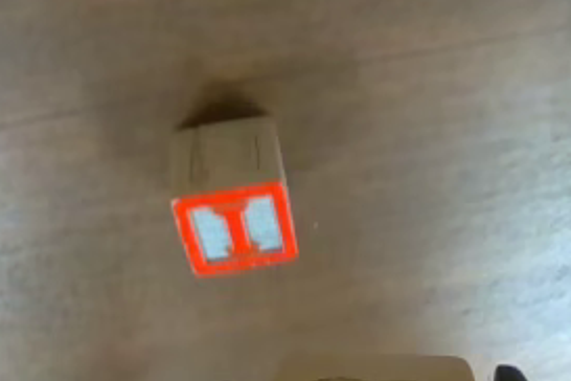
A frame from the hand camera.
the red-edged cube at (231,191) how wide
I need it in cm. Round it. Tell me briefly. 3cm, roughly.
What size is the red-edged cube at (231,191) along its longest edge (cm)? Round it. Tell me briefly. 4cm end to end.
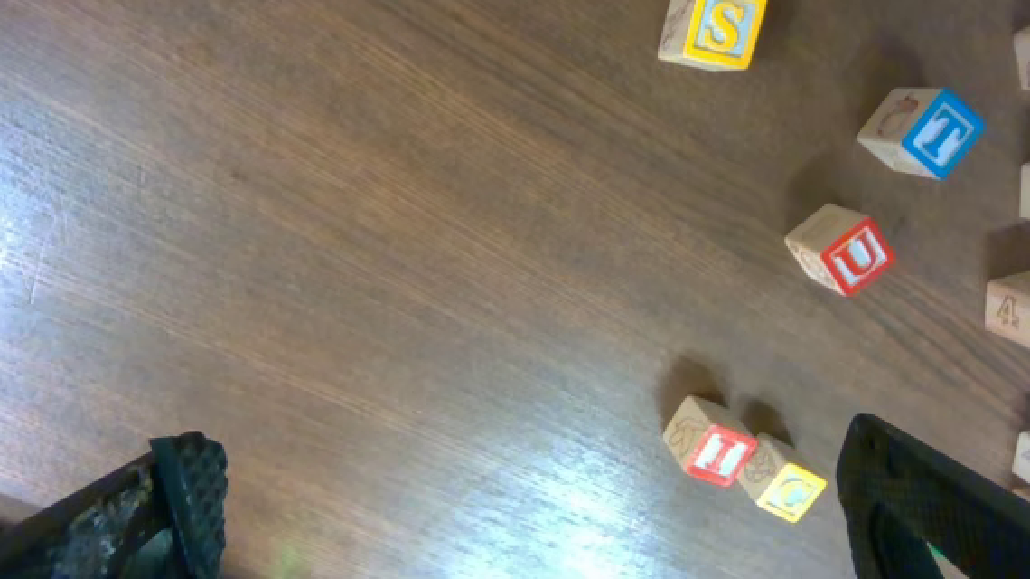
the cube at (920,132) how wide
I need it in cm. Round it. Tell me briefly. 4cm, roughly.
